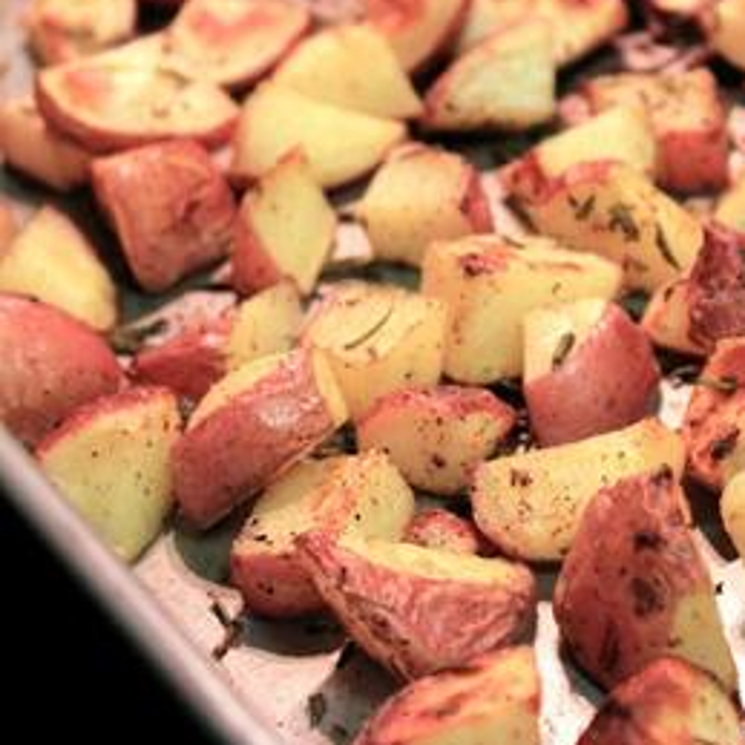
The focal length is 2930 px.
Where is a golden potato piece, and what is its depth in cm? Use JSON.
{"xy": [640, 585], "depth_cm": 51.7}
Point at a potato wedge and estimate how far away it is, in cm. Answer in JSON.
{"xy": [418, 602], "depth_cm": 52.4}
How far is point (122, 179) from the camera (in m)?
0.630
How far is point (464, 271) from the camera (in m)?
0.602
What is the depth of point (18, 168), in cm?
67.7
